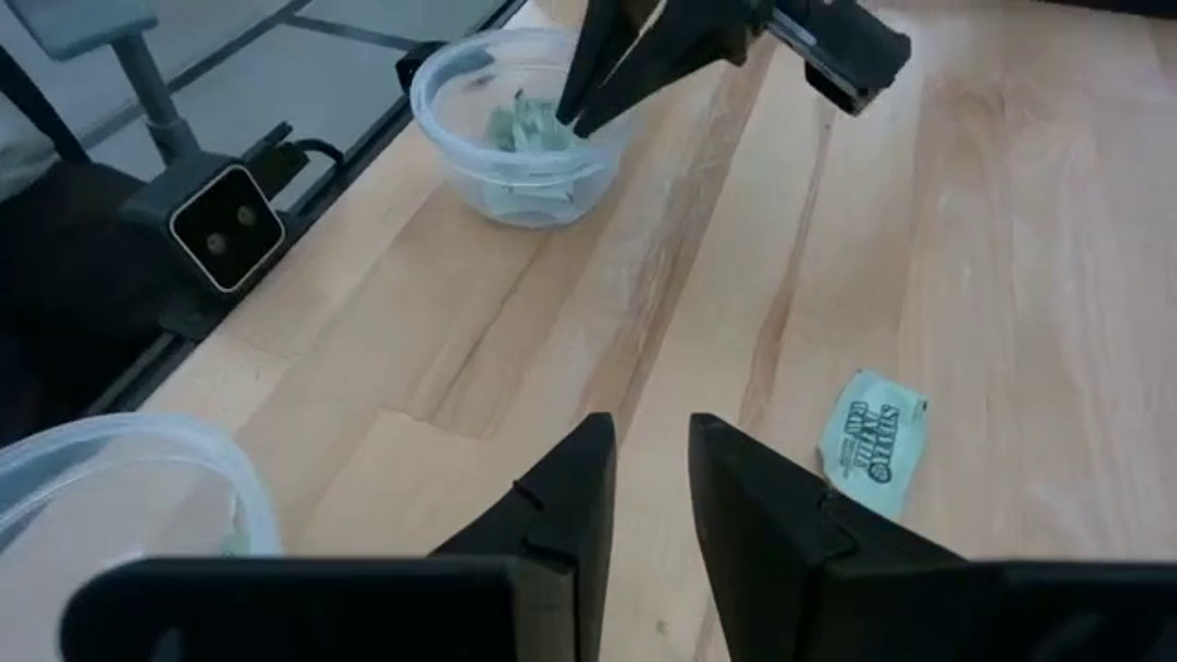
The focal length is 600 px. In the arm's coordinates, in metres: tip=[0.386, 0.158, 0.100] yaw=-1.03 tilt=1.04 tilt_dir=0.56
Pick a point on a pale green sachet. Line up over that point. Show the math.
Pale green sachet: pixel (876, 429)
Going straight down, the gripper lands at: (633, 601)
Error right in the picture ≈ 0.094 m
Error up in the picture ≈ 0.059 m
Picture right, in the arm's axes = (cos(yaw), sin(yaw)) = (cos(-1.03), sin(-1.03)) = (0.515, -0.857)
Picture up, in the arm's axes = (-sin(yaw), cos(yaw)) = (0.857, 0.515)
Move = error right × picture right + error up × picture up = 0.094 × (0.515, -0.857) + 0.059 × (0.857, 0.515) = (0.099, -0.050) m
New position = tip + move = (0.386, 0.158) + (0.099, -0.050) = (0.485, 0.108) m
Distance to move = √(0.099² + (-0.050)²) = 0.111 m
Already lined up (within 0.02 m)? 0.111 ≥ 0.02, so no
